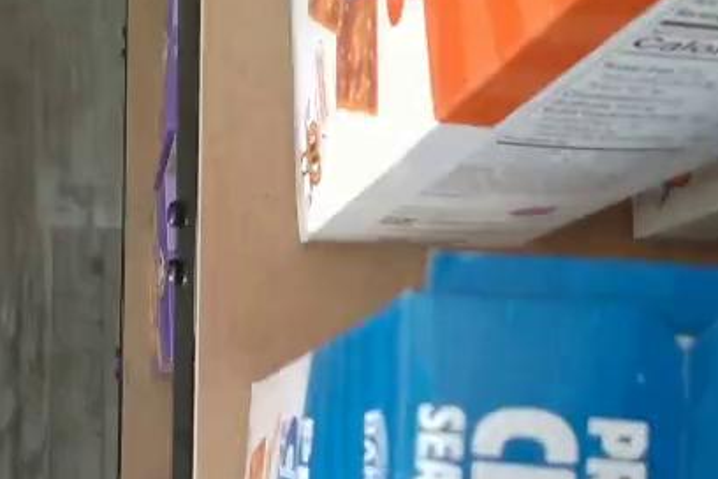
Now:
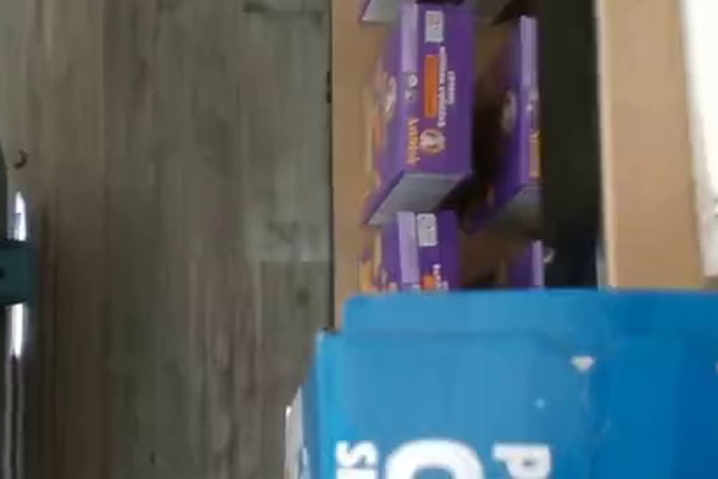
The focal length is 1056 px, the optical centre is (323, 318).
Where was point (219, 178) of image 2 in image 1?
[7, 136]
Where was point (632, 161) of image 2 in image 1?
[225, 112]
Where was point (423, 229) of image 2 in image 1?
hidden
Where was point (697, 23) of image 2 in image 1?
out of view
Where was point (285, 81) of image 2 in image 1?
[83, 35]
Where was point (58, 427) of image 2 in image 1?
out of view
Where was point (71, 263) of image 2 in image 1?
out of view
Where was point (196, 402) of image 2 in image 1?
out of view
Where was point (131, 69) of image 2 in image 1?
out of view
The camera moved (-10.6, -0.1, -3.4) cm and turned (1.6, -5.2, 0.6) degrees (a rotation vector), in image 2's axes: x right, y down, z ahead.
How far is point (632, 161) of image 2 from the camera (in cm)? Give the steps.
Match in image 1: (225, 112)
Lens distortion: small
With the camera's turn undone = (225, 112) rotated by (-1.6, 5.2, -0.6) degrees = (319, 144)
Parallax in x = 319 - 632 = -313 px
Pixels from centre = 319 - 323 = -4 px
Depth = (focal length × move right - pixels from centre × move ahead) / parallax = (1056 × (-10.6) - (-4) × (-3.4)) / (-313) = (-11193.6 - 13.6) / (-313) = -11207.2 / (-313) = 35.8 cm
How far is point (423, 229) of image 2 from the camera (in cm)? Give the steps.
Match in image 1: hidden, so can't triangulate
Depth ≈ 82.9 cm
